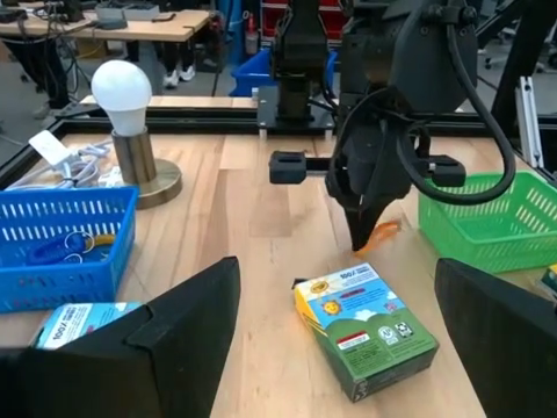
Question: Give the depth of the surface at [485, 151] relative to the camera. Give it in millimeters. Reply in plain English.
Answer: The camera is separated from the surface at [485, 151] by 594 millimeters.

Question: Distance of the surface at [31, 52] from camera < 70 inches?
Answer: No

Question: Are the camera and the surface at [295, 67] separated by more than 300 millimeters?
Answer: Yes

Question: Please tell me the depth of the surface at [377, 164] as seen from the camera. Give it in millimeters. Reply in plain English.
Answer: In this image, the depth of the surface at [377, 164] is roughly 276 millimeters.

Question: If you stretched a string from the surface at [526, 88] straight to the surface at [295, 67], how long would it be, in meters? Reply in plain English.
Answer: Straight-line distance, the surface at [526, 88] to the surface at [295, 67]: 0.379 meters.

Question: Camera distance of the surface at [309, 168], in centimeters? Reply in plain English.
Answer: In this image, the depth of the surface at [309, 168] is roughly 35.1 centimeters.

